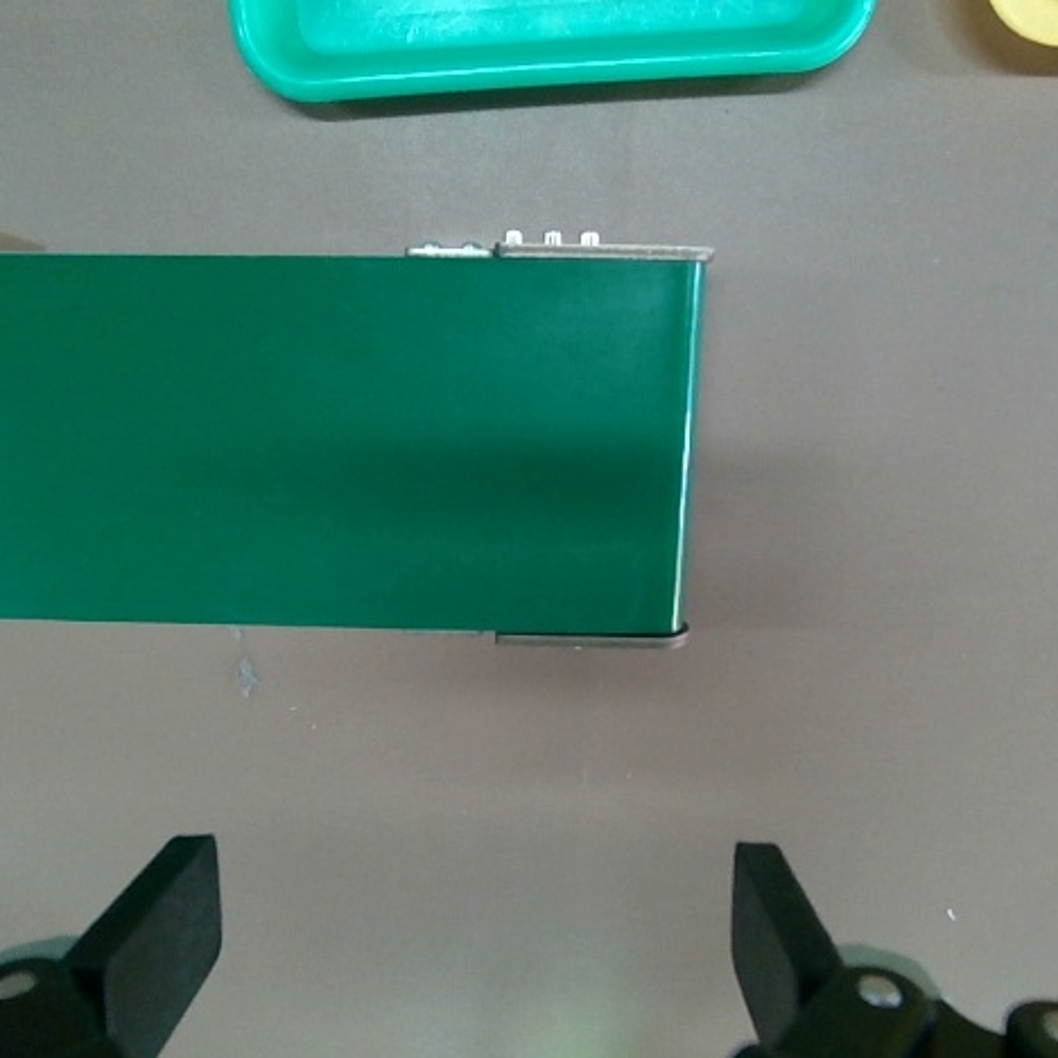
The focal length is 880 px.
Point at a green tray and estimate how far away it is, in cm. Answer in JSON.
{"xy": [322, 50], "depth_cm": 36.2}
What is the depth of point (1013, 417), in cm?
40.3
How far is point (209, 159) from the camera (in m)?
0.380
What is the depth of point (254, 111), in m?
0.374
